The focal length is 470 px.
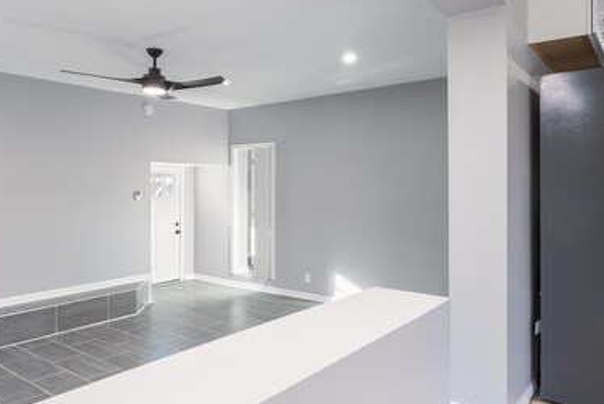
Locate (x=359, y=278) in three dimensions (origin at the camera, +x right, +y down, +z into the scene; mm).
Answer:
(720, 934, 5831)

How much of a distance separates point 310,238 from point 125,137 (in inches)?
107

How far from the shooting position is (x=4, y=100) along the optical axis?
16.4 ft

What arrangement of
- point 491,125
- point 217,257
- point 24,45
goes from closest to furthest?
point 491,125, point 24,45, point 217,257

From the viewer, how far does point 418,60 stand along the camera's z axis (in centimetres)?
442

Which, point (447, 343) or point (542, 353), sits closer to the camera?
point (447, 343)

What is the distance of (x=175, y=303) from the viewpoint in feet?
20.4

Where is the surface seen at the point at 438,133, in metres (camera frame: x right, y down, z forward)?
(1.51, -0.76, 5.13)

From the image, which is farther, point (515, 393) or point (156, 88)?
point (156, 88)

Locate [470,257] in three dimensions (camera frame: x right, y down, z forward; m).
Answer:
(0.91, 0.29, 2.52)

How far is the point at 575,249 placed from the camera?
104 inches

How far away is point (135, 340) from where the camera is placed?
15.6 feet

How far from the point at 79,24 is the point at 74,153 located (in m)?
2.40

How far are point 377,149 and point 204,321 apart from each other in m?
2.83

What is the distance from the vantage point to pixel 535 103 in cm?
295

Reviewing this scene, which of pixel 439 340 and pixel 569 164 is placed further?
pixel 569 164

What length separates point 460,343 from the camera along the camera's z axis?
2.58 m

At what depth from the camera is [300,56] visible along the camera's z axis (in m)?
4.36

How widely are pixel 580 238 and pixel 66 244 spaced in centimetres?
519

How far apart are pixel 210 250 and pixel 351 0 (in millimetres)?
5293

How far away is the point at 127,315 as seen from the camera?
221 inches

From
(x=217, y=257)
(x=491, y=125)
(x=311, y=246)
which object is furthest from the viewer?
(x=217, y=257)

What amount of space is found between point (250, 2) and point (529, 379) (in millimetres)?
2981
